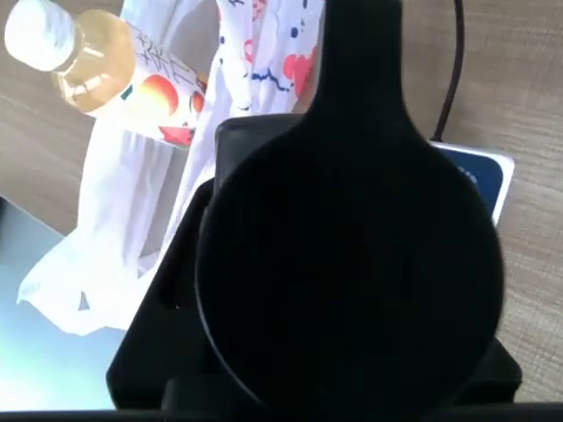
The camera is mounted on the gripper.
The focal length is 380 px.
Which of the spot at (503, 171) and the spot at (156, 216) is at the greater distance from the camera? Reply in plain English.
The spot at (156, 216) is the more distant one.
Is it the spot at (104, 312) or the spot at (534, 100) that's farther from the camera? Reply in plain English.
The spot at (104, 312) is more distant.
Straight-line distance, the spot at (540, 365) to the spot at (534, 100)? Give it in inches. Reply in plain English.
My estimate is 6.9 inches.
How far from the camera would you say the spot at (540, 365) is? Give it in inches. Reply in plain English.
It's 10.2 inches away.
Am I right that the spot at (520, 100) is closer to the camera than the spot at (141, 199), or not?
yes
